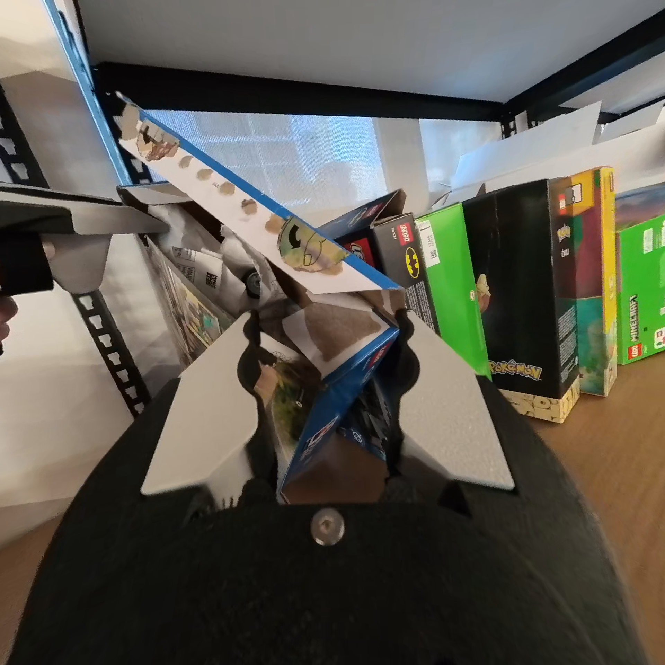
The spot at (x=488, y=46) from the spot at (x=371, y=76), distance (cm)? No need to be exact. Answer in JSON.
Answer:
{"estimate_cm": 27}
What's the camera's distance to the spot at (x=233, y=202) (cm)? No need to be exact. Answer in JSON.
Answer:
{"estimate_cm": 16}
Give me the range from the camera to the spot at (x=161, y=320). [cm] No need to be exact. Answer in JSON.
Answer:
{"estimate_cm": 48}
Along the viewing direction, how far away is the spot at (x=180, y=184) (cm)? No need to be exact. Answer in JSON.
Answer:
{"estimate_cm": 17}
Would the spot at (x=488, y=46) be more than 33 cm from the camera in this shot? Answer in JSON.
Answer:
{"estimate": true}
